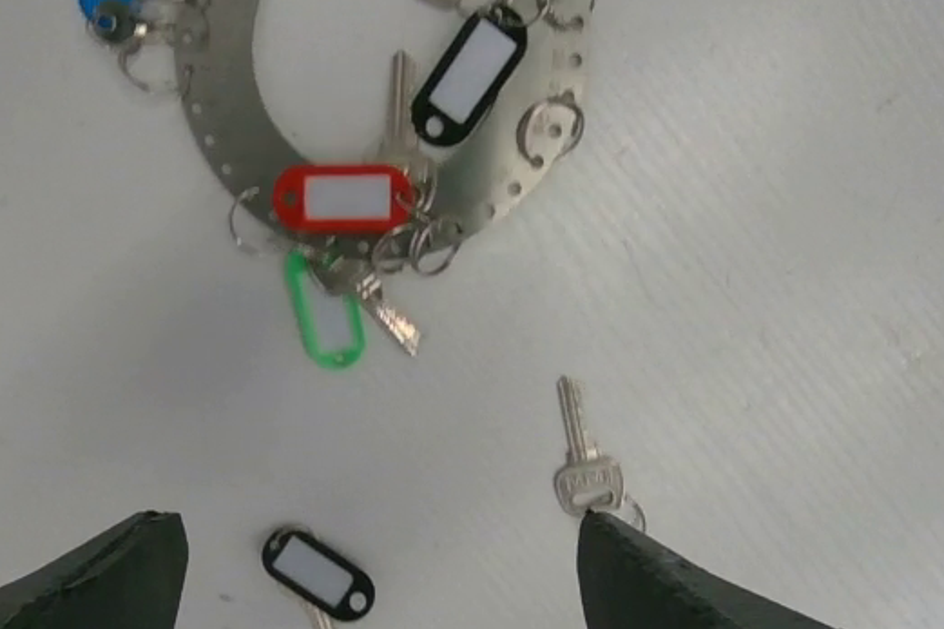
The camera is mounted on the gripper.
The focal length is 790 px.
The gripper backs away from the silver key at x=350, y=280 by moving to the right.
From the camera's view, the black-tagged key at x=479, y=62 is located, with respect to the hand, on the right.
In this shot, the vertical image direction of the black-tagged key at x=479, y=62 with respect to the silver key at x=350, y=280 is up.
